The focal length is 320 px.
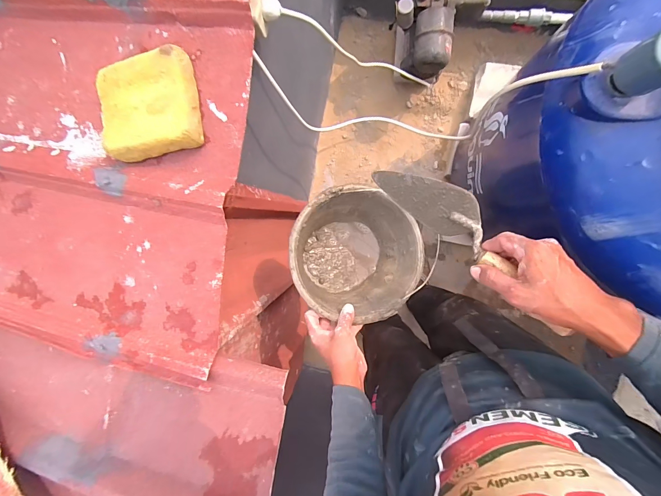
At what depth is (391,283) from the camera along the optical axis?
650 millimetres

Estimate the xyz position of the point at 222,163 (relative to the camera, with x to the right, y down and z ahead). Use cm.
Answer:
(-15.7, -12.3, 46.9)

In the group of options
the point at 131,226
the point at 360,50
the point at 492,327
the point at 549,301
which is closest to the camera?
the point at 549,301

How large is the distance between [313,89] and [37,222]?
0.893 meters

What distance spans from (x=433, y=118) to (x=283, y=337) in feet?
3.267

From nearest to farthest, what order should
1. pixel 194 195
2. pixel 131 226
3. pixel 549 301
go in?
pixel 549 301 → pixel 194 195 → pixel 131 226

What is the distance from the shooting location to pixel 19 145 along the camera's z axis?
1.758 ft

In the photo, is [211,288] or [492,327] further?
[492,327]

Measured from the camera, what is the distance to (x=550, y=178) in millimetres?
508

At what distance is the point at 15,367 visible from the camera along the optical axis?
598mm

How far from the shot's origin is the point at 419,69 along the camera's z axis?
3.414 feet

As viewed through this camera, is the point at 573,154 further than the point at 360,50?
No

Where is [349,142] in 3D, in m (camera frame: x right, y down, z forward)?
(0.079, -0.429, 1.308)

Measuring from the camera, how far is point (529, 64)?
2.549 feet

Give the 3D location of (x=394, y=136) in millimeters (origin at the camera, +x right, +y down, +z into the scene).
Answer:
(258, -447, 1289)

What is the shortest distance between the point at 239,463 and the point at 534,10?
1456 mm

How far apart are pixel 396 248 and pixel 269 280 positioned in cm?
37.1

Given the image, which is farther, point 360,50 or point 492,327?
point 360,50

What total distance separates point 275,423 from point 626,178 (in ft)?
2.058

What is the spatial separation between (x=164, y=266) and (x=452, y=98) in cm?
120.4

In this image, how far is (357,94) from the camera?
1.274 metres

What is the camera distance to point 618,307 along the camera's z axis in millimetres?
321

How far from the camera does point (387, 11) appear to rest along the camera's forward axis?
3.983 feet
